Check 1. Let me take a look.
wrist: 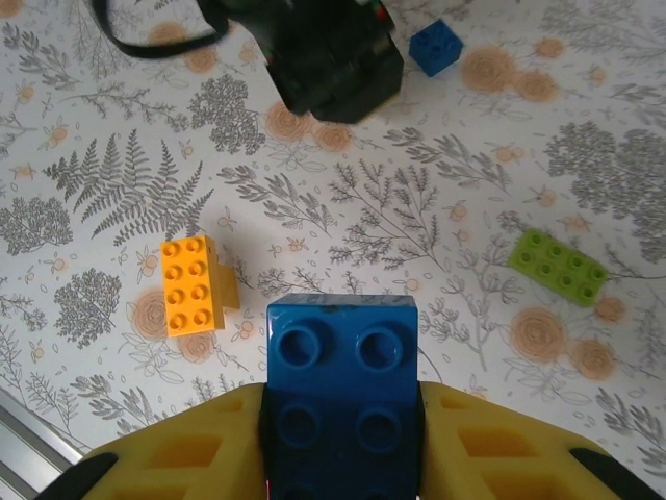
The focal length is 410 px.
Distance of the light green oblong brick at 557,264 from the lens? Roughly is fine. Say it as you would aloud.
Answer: Twenty-nine centimetres.
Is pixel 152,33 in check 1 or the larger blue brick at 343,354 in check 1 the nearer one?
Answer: The larger blue brick at 343,354 in check 1.
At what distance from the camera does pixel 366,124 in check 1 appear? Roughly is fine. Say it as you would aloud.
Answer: Thirty-four centimetres.
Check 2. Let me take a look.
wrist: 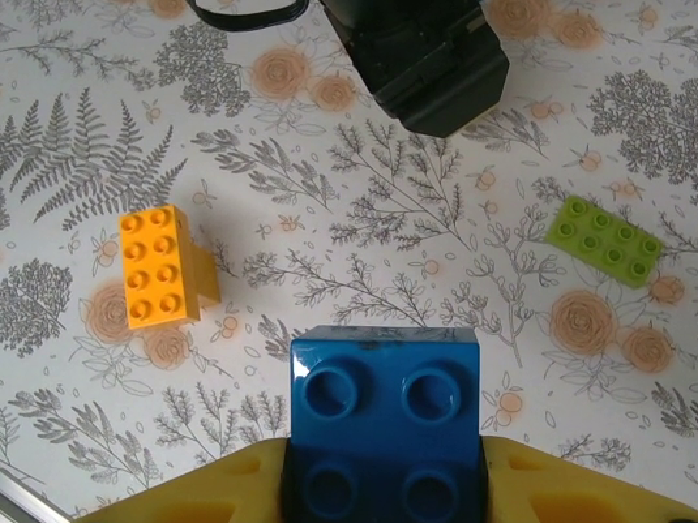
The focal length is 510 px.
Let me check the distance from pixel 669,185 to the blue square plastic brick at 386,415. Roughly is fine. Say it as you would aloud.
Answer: Thirty-one centimetres.
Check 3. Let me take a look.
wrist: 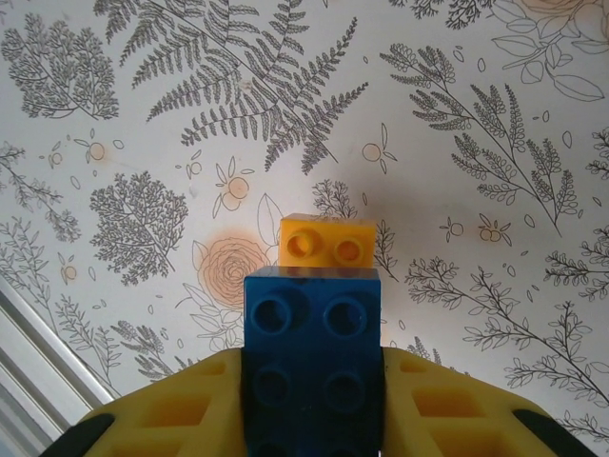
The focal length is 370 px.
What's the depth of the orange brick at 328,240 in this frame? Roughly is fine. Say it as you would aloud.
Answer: Twelve centimetres.
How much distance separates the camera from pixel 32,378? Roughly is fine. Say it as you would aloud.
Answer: Twenty-three centimetres.
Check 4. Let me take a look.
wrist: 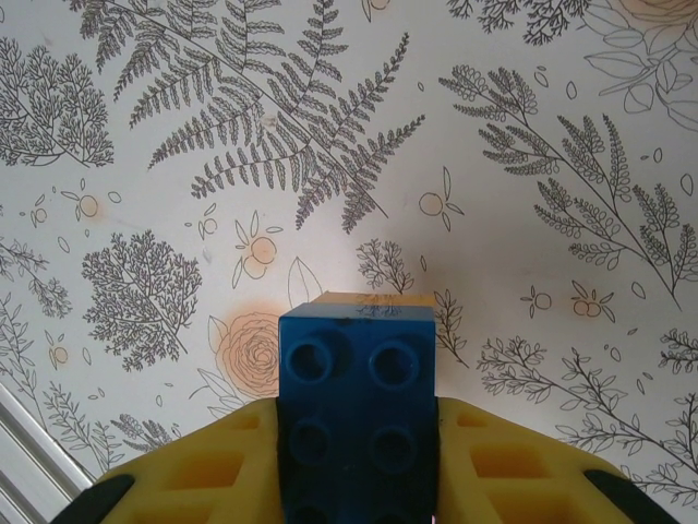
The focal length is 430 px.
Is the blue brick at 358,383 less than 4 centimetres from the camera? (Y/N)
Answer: N.
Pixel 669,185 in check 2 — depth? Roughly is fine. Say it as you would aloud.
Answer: Thirty-one centimetres.
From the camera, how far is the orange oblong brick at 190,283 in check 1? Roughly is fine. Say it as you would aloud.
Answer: Twenty-seven centimetres.
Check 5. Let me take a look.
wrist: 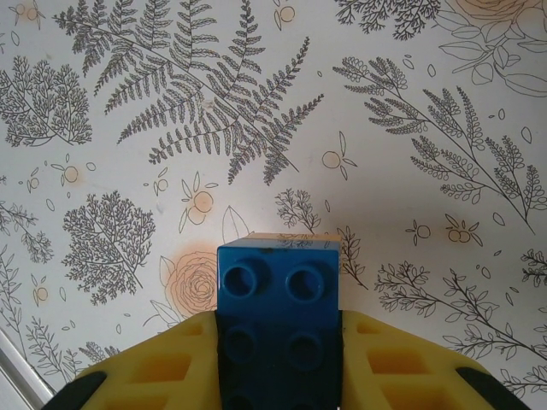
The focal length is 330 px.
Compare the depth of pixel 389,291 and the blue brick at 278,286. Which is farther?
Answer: Pixel 389,291.
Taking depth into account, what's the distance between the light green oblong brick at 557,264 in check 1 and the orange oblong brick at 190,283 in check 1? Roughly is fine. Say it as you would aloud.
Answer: Twenty-six centimetres.
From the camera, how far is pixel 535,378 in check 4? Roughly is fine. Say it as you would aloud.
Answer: Fifteen centimetres.
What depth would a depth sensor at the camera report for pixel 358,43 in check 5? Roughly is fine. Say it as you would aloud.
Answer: Fifteen centimetres.
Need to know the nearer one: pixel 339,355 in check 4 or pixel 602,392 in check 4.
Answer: Pixel 339,355 in check 4.
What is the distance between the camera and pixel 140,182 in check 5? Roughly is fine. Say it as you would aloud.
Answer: Eighteen centimetres.
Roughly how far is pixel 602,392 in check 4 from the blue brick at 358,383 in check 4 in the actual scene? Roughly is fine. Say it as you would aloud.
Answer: Eleven centimetres.
